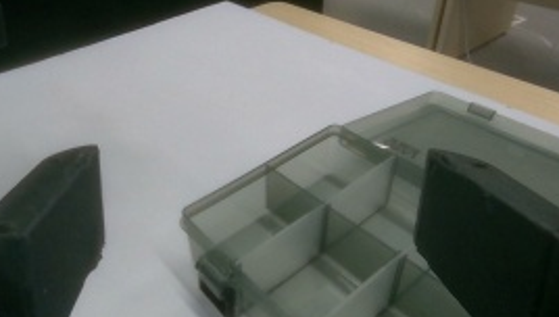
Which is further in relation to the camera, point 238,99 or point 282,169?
point 238,99

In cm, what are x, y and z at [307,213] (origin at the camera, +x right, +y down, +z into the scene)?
(1.4, 2.9, 24.9)

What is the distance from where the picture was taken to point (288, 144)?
372 millimetres

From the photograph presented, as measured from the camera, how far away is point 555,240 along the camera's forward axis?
0.071 metres

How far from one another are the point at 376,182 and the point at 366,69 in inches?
8.58

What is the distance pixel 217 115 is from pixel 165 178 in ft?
0.307

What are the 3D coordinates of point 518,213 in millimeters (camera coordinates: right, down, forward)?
(37, 9, 77)

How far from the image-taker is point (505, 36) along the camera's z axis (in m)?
2.188

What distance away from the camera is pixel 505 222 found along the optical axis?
80mm

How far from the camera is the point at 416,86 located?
45.1 cm

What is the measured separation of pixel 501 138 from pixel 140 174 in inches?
11.04

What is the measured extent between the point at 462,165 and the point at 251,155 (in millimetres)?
274

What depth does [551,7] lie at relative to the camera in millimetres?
1552

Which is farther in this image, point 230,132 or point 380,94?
point 380,94

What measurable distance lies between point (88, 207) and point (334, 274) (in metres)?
0.209

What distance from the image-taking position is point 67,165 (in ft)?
0.255

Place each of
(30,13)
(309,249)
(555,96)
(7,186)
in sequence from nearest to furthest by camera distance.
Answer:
(309,249)
(7,186)
(555,96)
(30,13)

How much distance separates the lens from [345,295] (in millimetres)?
260

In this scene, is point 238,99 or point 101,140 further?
point 238,99

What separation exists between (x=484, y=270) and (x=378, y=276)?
141 mm

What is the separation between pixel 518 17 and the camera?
7.693 feet

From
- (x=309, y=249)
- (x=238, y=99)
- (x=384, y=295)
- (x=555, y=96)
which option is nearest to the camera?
(x=384, y=295)

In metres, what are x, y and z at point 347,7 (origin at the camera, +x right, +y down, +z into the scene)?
(0.360, -0.823, 2.500)
